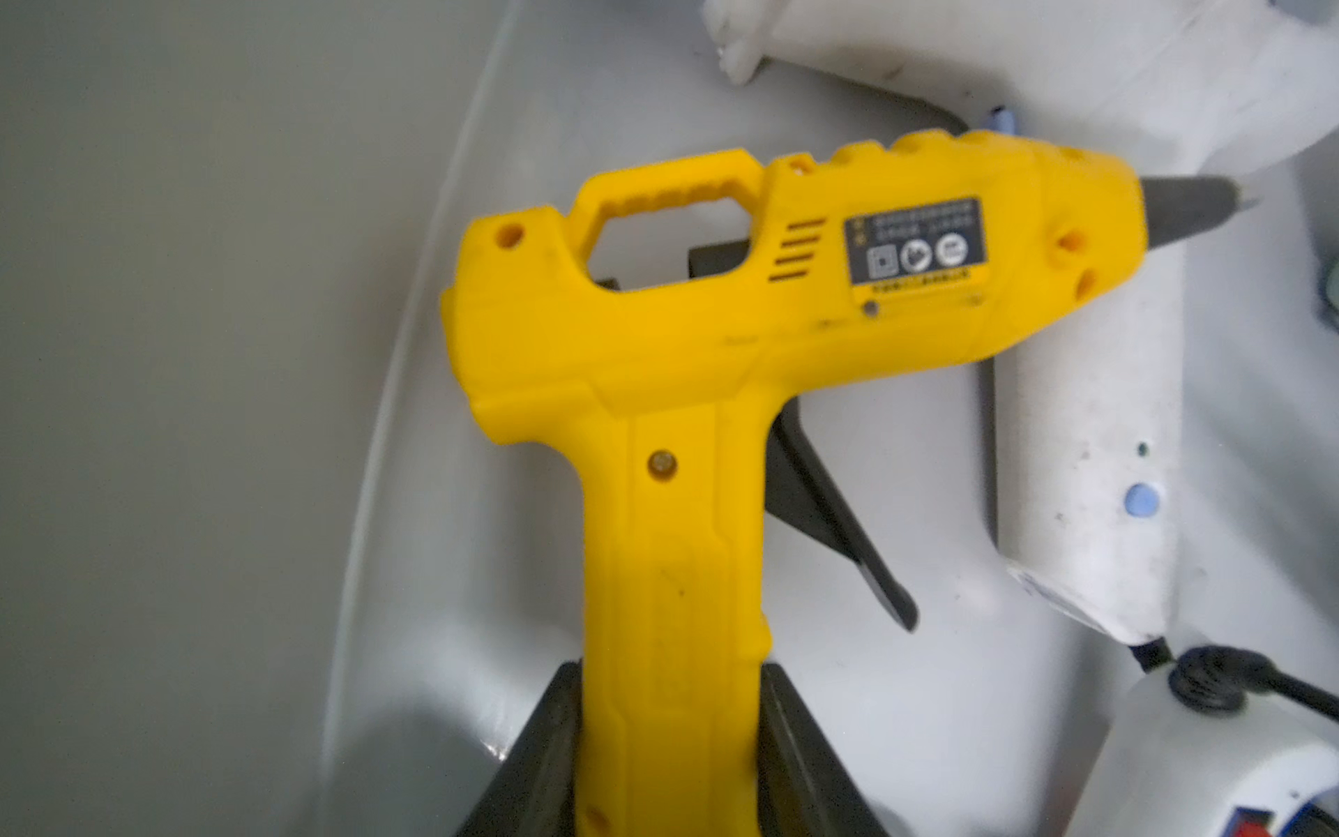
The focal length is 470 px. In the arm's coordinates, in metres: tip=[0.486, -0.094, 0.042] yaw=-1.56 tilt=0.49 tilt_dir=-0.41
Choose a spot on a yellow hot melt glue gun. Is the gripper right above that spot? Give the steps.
Yellow hot melt glue gun: pixel (666, 348)
Spot straight below the gripper: (669, 680)
Error right in the picture ≈ -0.006 m
Error up in the picture ≈ 0.059 m
Picture right, in the arm's axes = (cos(yaw), sin(yaw)) = (cos(-1.56), sin(-1.56)) = (0.011, -1.000)
Picture up, in the arm's axes = (-sin(yaw), cos(yaw)) = (1.000, 0.011)
Move = error right × picture right + error up × picture up = -0.006 × (0.011, -1.000) + 0.059 × (1.000, 0.011) = (0.059, 0.007) m
Goal = tip + move = (0.486, -0.094) + (0.059, 0.007) = (0.545, -0.087) m
Length of the move = √(0.059² + 0.007²) = 0.059 m
Lined up (within 0.02 m)? 0.059 ≥ 0.02, so no
